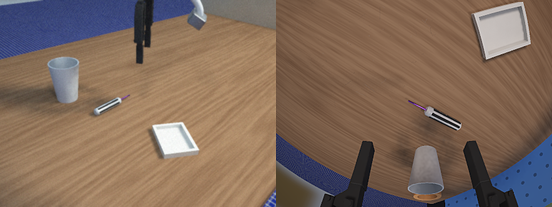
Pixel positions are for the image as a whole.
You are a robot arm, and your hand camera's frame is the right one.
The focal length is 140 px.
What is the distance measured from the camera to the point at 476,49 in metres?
0.195

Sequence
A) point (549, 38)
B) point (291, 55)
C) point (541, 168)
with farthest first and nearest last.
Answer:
point (541, 168)
point (291, 55)
point (549, 38)

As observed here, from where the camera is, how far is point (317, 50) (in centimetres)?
20.0

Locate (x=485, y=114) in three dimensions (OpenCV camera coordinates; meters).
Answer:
(0.144, 0.024, 0.266)

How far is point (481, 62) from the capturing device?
0.207 meters

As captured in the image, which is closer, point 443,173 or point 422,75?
point 422,75

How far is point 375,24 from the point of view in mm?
179

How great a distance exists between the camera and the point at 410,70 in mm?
220

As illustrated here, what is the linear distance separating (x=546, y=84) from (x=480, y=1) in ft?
0.762

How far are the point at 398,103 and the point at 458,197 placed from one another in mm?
677

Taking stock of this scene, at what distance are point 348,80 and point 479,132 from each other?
0.944 ft

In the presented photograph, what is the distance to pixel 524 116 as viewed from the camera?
27.0cm

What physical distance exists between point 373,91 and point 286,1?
253 millimetres

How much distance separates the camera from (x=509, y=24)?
0.536 feet

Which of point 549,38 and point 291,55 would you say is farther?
point 291,55

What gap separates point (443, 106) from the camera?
0.843 ft

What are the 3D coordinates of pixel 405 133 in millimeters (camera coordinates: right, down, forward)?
(-17, 63, 300)
